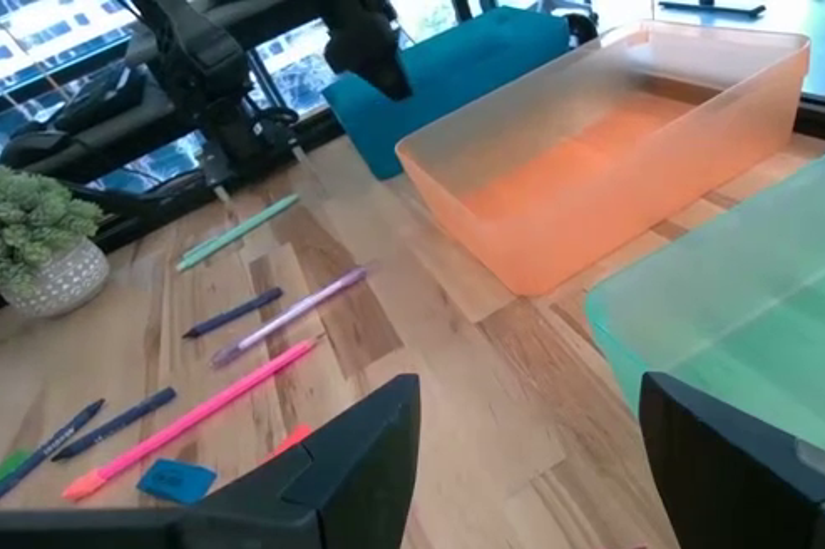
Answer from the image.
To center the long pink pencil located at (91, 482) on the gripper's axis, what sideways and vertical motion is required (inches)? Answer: 10.4 inches left / 6.8 inches down
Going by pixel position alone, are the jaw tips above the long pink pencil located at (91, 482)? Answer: yes
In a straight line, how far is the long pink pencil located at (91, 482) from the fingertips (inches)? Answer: 14.4 inches
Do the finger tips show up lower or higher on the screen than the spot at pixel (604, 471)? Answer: higher
